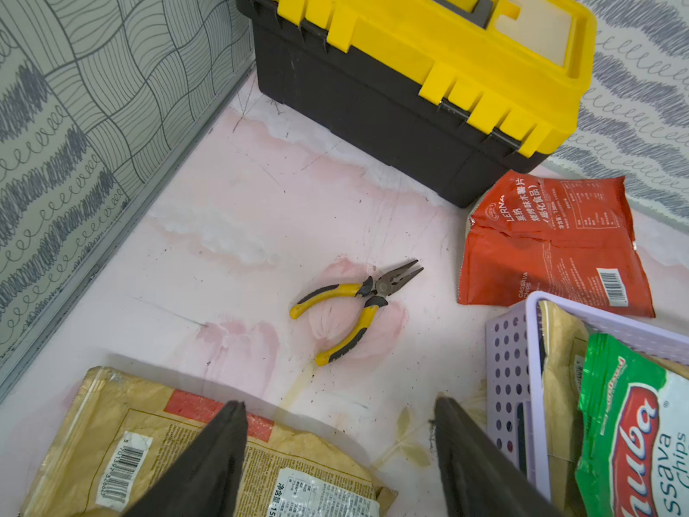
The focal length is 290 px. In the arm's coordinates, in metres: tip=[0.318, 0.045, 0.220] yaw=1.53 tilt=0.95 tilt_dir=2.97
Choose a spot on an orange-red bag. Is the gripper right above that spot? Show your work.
Orange-red bag: at (550, 239)
Where the gripper would land: (302, 412)
Gap right in the image ≈ 0.312 m
Gap up in the image ≈ 0.186 m
Image right, in the arm's axes = (cos(yaw), sin(yaw)) = (cos(1.53), sin(1.53)) = (0.041, 0.999)
Image up, in the arm's axes = (-sin(yaw), cos(yaw)) = (-0.999, 0.041)
Move = gap right · image right + gap up · image up = 0.312 · (0.041, 0.999) + 0.186 · (-0.999, 0.041) = (-0.173, 0.319) m
Goal = tip + move = (0.318, 0.045) + (-0.173, 0.319) = (0.145, 0.364) m
Distance to move = √((-0.173)² + 0.319²) = 0.363 m
Lined up (within 0.02 m)? 0.363 ≥ 0.02, so no
